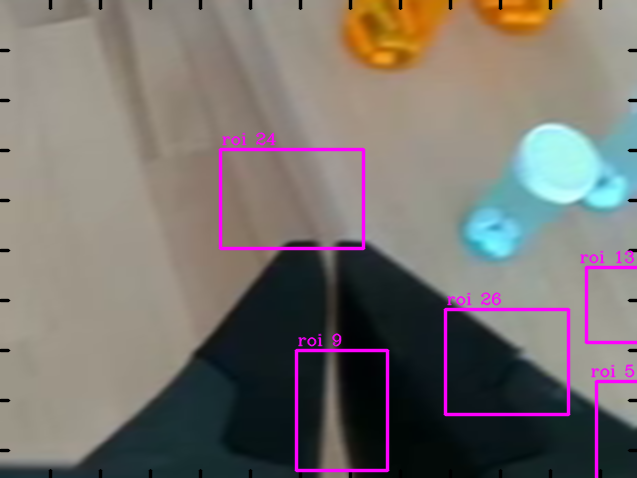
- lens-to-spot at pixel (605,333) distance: 0.348 m
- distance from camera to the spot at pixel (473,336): 0.083 m
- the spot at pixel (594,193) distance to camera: 0.368 m
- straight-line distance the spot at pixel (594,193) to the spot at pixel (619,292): 0.040 m
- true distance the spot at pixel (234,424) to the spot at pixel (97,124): 0.461 m
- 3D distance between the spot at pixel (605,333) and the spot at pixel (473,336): 0.282 m
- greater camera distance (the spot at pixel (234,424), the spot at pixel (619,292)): The spot at pixel (619,292)
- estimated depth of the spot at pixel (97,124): 0.502 m
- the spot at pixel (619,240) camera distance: 0.367 m
